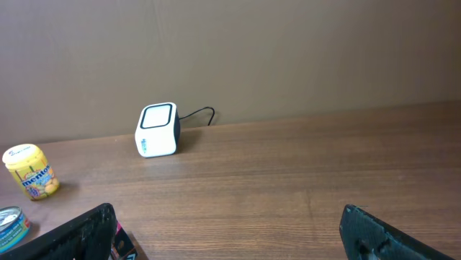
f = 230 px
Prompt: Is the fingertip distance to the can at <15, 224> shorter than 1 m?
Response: Yes.

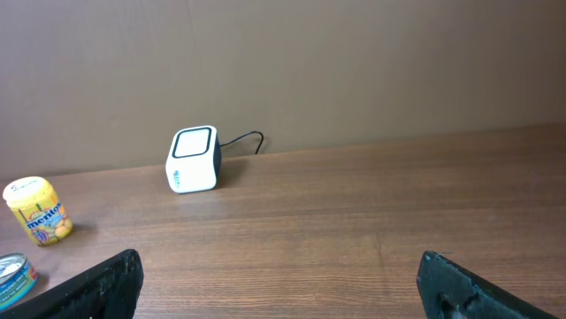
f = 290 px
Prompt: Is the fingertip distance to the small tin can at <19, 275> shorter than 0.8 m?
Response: Yes.

